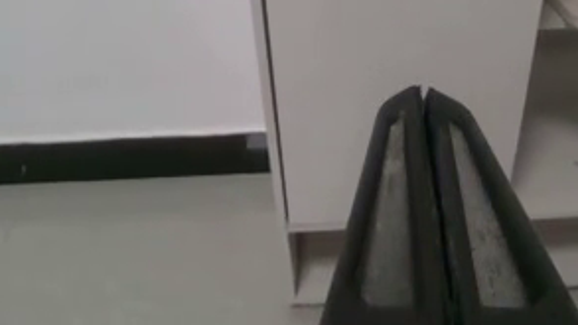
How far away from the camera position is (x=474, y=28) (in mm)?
583

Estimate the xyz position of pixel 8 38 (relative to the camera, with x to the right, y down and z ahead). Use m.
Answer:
(-0.373, -0.169, 0.920)

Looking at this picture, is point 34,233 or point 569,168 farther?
point 34,233

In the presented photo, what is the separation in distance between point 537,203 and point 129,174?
613mm

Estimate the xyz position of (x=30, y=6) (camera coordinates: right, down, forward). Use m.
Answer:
(-0.335, -0.205, 0.890)

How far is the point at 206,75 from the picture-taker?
94.7cm

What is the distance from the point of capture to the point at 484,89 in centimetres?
62.7

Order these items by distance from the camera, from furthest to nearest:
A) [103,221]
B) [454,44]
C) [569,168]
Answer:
[103,221], [569,168], [454,44]

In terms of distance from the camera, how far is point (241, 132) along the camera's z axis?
999mm

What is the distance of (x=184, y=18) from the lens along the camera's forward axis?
89.2 centimetres

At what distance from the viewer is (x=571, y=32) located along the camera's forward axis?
910 millimetres

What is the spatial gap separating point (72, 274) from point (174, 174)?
20.8 centimetres

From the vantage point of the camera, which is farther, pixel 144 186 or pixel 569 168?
pixel 144 186

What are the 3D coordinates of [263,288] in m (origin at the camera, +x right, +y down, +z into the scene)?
(-0.032, 0.168, 0.888)

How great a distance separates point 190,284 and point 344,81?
42.0cm

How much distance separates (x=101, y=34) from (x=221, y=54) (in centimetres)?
16.1

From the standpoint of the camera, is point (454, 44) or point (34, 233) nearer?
point (454, 44)

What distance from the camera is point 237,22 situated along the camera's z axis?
2.919 feet

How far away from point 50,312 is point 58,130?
269 millimetres

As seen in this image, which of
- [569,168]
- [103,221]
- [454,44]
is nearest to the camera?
[454,44]

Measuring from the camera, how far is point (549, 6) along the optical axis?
0.69m

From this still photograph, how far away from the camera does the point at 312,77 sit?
0.61 metres

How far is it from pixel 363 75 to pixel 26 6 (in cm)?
51.2
